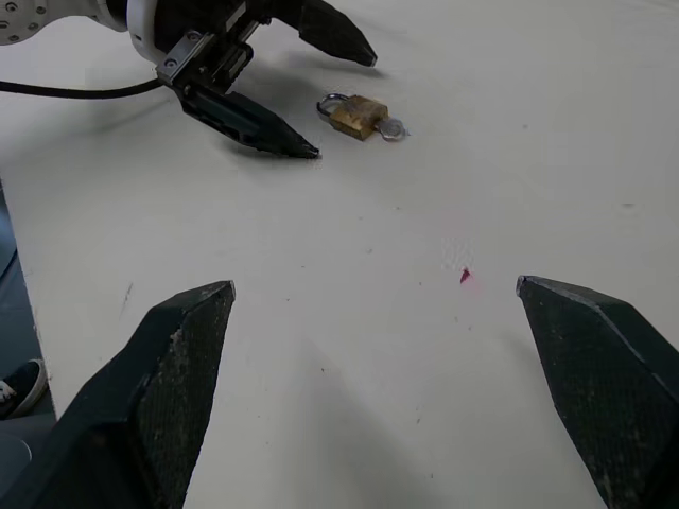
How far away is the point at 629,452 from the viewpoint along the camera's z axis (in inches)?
2.56

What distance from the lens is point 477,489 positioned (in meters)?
0.119

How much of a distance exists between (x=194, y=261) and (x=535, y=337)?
5.85 inches

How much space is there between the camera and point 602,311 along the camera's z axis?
0.073 meters

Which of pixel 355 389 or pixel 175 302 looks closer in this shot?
pixel 175 302

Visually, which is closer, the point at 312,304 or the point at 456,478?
the point at 456,478

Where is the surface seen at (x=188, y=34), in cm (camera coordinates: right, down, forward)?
(-7.3, -10.9, 20.5)

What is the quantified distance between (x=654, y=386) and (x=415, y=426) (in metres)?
0.085

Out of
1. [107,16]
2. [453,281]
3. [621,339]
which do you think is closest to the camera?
[621,339]

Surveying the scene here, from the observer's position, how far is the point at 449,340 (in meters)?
0.150

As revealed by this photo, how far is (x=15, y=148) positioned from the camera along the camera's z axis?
272mm

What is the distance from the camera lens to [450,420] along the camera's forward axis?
0.134 metres

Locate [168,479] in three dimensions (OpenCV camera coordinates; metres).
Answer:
(-0.026, 0.036, 0.065)

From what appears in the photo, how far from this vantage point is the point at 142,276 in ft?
0.637

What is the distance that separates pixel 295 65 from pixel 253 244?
0.472 feet

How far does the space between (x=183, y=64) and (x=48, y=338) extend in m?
0.140

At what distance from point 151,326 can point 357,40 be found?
22.7 cm

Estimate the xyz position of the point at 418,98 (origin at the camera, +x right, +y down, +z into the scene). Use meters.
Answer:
(0.047, -0.089, 0.237)

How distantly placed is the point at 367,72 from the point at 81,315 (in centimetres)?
20.7

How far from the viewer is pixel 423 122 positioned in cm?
22.5

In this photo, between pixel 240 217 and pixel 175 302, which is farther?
pixel 240 217

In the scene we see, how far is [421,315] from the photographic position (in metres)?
0.158

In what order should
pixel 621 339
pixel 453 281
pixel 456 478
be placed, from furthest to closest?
pixel 453 281, pixel 456 478, pixel 621 339
